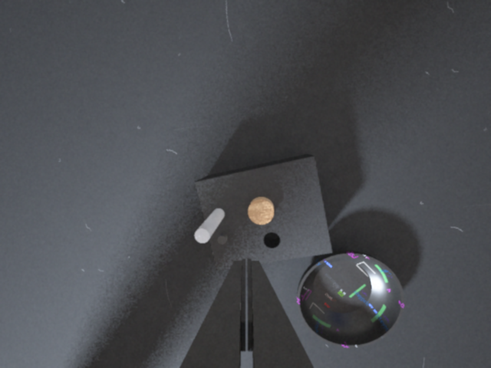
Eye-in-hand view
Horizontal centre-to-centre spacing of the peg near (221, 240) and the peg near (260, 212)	4 cm
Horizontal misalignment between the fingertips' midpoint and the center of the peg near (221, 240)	3 cm
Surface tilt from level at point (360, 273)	1°
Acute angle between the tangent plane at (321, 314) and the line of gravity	53°
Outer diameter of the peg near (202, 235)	1 cm
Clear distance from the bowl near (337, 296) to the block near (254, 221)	1 cm
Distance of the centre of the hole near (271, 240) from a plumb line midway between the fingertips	2 cm
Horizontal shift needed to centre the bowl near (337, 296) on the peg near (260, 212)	11 cm
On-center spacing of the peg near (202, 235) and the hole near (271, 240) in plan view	4 cm
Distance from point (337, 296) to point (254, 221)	12 cm
